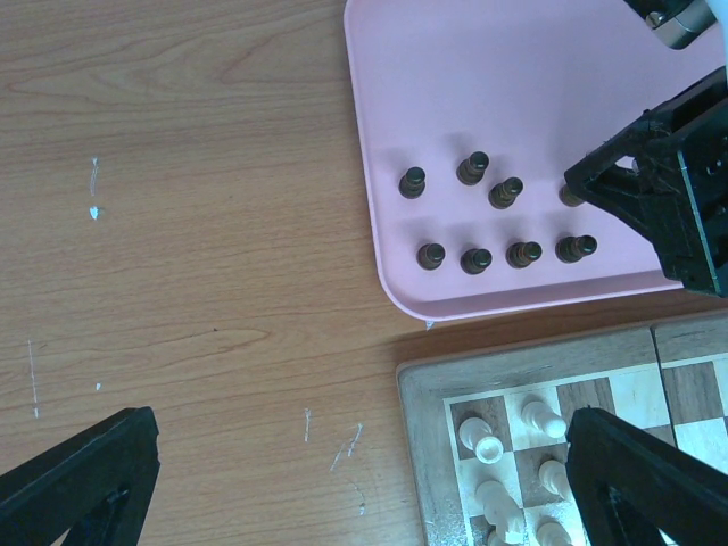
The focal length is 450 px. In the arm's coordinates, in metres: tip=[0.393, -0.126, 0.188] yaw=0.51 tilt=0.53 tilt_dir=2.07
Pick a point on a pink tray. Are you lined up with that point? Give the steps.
Pink tray: pixel (529, 84)
Going straight down, the gripper lands at: (361, 361)
Offset right in the image ≈ 0.107 m
Offset up in the image ≈ 0.173 m
Image right, in the arm's axes = (cos(yaw), sin(yaw)) = (cos(0.51), sin(0.51)) = (0.873, 0.488)
Image up, in the arm's axes = (-sin(yaw), cos(yaw)) = (-0.488, 0.873)
Move = offset right · image right + offset up · image up = 0.107 · (0.873, 0.488) + 0.173 · (-0.488, 0.873) = (0.009, 0.203) m
Target = tip + move = (0.393, -0.126) + (0.009, 0.203) = (0.402, 0.077) m
Distance to move = √(0.009² + 0.203²) = 0.203 m
Lined up (within 0.02 m)? 0.203 ≥ 0.02, so no
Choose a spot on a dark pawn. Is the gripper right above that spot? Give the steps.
Dark pawn: pixel (471, 171)
Going straight down, the gripper lands at: (361, 361)
Offset right in the image ≈ 0.064 m
Offset up in the image ≈ 0.110 m
Image right, in the arm's axes = (cos(yaw), sin(yaw)) = (cos(0.51), sin(0.51)) = (0.873, 0.488)
Image up, in the arm's axes = (-sin(yaw), cos(yaw)) = (-0.488, 0.873)
Move = offset right · image right + offset up · image up = 0.064 · (0.873, 0.488) + 0.110 · (-0.488, 0.873) = (0.002, 0.127) m
Target = tip + move = (0.393, -0.126) + (0.002, 0.127) = (0.395, 0.001) m
Distance to move = √(0.002² + 0.127²) = 0.127 m
Lined up (within 0.02 m)? 0.127 ≥ 0.02, so no
